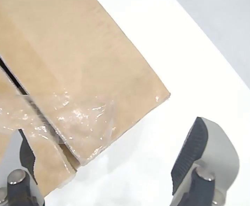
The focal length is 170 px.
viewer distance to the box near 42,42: 172 mm
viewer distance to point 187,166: 89 mm
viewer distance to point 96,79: 176 mm
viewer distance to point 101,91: 175 mm
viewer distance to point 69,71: 172 mm
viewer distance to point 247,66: 981 mm
